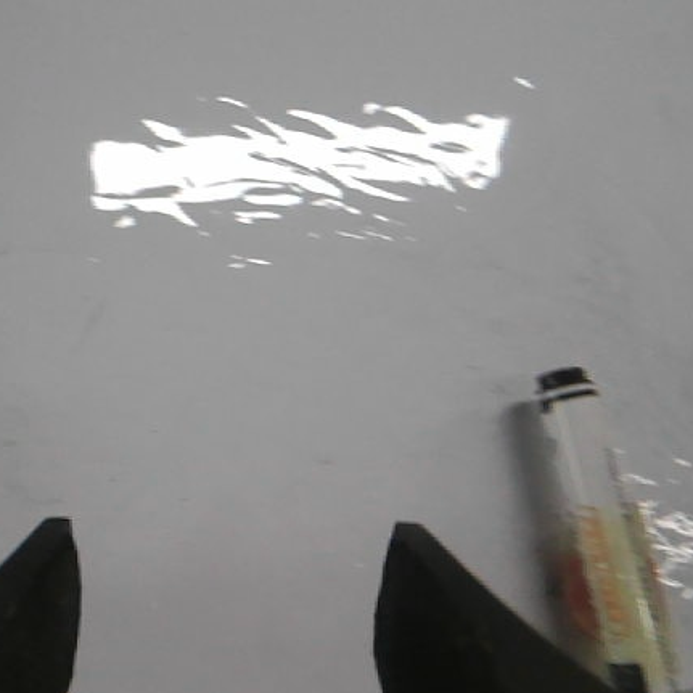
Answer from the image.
### To get my fingers lined up with the marker seen at (611, 590), which way and how far do I move sideways?
a: 4.0 inches to the right
b: 4.0 inches to the left
a

### To aim straight at the marker seen at (611, 590), how far up or down in the gripper frame should the gripper travel?
a: 2.5 inches up
b: 2.5 inches down
b

